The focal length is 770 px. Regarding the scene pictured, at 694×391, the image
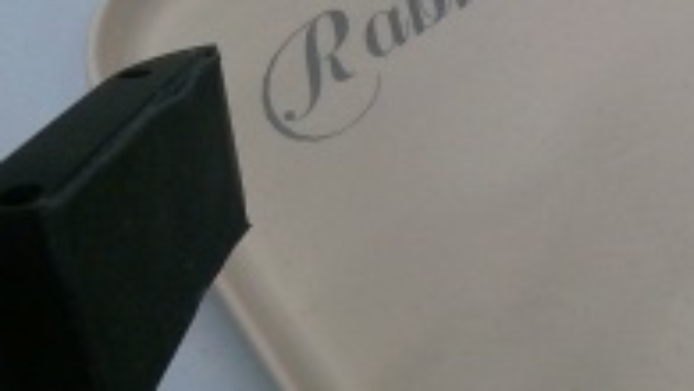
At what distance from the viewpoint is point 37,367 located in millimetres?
79

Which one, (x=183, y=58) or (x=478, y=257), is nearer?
(x=183, y=58)

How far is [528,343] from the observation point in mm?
159

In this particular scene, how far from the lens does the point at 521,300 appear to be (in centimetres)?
16.2

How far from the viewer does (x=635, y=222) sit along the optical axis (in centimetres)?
16.4

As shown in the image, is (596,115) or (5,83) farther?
(5,83)

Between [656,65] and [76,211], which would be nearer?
[76,211]

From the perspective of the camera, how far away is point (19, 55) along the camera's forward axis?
8.26 inches

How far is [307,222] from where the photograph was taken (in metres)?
0.176

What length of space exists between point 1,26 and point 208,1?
2.12 inches

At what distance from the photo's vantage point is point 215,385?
0.169 metres

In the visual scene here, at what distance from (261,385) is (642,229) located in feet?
0.289

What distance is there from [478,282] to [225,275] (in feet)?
0.174

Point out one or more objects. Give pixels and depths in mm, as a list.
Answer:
- tray [581, 236]: 165 mm

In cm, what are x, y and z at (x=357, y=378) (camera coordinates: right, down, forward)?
(0.3, 3.7, 16.2)

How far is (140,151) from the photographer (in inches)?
3.34

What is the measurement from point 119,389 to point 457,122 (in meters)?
0.115

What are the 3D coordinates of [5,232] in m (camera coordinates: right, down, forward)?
(-0.029, 0.003, 0.073)
